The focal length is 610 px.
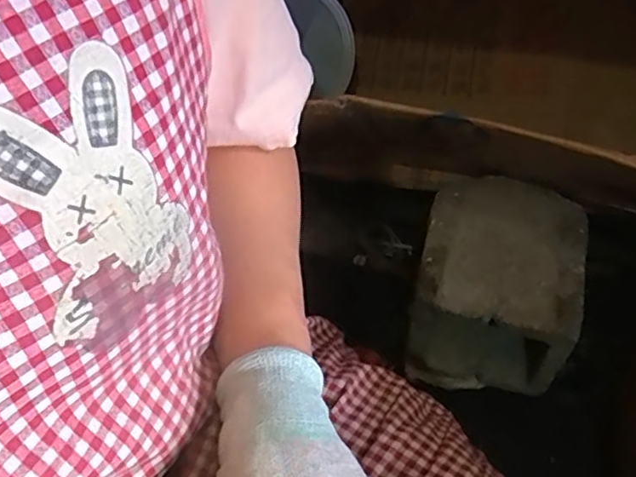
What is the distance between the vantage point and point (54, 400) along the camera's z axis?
0.22 m

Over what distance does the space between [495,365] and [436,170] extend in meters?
0.28

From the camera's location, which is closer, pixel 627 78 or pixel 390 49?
pixel 627 78

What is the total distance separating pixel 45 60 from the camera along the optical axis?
0.606ft

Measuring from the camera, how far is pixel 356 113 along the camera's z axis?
0.64 metres

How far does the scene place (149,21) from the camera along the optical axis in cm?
20.9

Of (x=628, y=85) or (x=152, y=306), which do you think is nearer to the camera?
(x=152, y=306)

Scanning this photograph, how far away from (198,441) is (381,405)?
131mm

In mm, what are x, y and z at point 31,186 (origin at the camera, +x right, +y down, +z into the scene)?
(-83, -15, 183)

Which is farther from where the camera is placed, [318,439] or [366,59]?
[366,59]

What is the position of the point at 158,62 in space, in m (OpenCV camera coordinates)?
(-0.055, -0.061, 0.213)

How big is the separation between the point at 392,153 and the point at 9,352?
23.29 inches

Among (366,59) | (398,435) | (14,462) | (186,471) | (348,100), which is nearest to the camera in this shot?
(14,462)

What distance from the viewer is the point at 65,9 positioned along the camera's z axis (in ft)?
0.61

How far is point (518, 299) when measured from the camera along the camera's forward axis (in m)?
0.67

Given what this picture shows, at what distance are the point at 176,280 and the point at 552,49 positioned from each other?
0.67 m

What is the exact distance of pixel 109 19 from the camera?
7.73 inches

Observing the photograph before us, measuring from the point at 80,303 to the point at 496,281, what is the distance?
0.56 m

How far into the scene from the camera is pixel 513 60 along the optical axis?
76.8 centimetres

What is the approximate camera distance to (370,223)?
1.05m

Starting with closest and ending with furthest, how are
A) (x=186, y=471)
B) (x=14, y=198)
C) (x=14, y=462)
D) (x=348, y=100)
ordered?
1. (x=14, y=198)
2. (x=14, y=462)
3. (x=186, y=471)
4. (x=348, y=100)

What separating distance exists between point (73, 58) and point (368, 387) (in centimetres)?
29.1

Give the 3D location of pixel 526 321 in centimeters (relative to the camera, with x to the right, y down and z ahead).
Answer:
(23.2, 9.3, 66.2)
